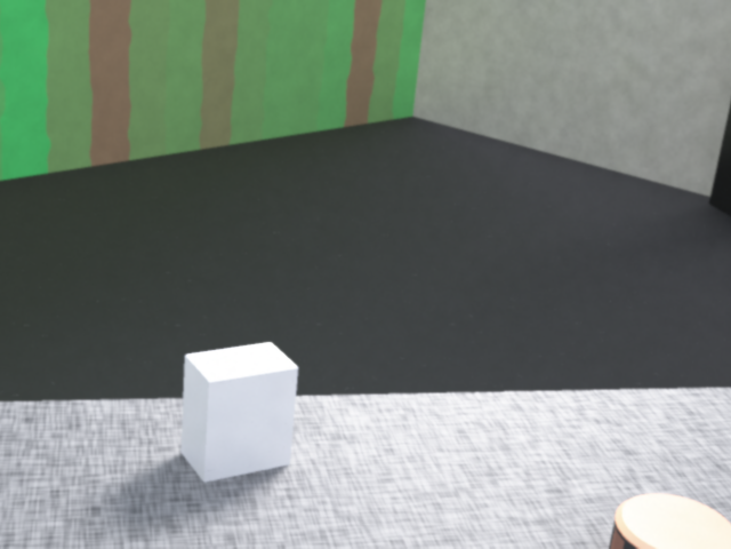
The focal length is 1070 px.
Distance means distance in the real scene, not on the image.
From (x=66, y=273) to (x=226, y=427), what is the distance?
2116mm

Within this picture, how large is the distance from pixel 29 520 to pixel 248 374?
18.1cm

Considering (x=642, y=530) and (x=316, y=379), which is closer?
(x=642, y=530)

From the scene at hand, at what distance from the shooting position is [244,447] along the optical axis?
80.5cm

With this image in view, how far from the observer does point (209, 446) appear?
0.79 meters

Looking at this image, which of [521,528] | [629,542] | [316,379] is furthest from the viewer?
[316,379]

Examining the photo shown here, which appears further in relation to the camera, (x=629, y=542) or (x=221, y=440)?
(x=221, y=440)

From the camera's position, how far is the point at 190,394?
0.80 m

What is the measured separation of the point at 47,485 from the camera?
0.77 meters

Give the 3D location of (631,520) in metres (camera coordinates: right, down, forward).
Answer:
(0.183, 0.170, 0.742)

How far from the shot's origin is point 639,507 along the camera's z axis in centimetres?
76.0

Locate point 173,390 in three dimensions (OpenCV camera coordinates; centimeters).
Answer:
(-40.3, 24.3, 223.9)

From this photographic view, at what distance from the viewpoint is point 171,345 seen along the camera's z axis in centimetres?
244.2

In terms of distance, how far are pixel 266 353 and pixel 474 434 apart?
8.07 inches

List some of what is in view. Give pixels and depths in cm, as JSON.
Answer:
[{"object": "box", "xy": [238, 411], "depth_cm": 79.0}]

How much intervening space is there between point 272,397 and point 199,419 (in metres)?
0.06

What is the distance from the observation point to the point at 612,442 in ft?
3.02

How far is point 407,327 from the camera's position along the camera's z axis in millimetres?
2675
